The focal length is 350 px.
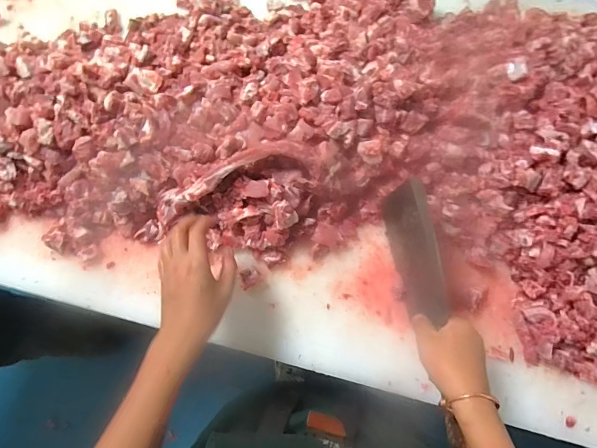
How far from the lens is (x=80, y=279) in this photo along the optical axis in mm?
555

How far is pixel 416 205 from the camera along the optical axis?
46.7 cm

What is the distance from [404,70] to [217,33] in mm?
318

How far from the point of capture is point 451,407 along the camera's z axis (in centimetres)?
39.6

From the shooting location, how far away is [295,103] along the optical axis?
546mm

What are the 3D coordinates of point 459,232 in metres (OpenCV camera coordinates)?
(0.252, 0.014, 0.558)

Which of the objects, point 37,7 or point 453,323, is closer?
point 453,323

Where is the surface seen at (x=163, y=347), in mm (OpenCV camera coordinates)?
(-154, 141, 395)

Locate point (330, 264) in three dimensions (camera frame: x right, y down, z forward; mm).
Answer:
(52, 65, 569)

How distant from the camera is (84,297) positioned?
554 mm

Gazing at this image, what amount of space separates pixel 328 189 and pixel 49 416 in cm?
147.6

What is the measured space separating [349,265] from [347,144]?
190 mm

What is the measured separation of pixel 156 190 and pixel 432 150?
0.43 metres

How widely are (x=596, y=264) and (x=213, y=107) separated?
608mm

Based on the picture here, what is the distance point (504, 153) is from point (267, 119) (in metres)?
0.36

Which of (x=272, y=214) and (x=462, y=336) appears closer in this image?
(x=462, y=336)

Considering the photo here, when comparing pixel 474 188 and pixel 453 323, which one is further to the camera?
pixel 474 188

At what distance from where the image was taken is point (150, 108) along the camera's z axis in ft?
1.76

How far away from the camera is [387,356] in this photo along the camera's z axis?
0.54 m

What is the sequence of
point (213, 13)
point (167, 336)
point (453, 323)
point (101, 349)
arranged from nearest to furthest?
point (167, 336) → point (453, 323) → point (213, 13) → point (101, 349)

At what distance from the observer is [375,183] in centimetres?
57.1

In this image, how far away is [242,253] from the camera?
1.875ft

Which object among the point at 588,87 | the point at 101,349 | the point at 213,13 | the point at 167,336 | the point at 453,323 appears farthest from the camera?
the point at 101,349
